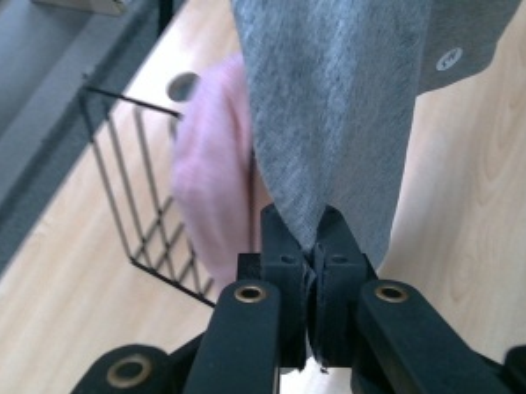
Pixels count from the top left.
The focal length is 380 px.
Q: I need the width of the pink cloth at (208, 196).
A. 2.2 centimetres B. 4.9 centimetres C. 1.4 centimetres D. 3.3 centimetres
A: B. 4.9 centimetres
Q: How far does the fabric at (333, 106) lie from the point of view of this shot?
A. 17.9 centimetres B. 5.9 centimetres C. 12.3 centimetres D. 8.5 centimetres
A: D. 8.5 centimetres
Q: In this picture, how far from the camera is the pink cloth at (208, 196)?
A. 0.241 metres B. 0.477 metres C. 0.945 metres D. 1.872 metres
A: A. 0.241 metres
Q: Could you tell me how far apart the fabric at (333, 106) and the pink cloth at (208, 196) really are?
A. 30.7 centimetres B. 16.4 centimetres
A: B. 16.4 centimetres
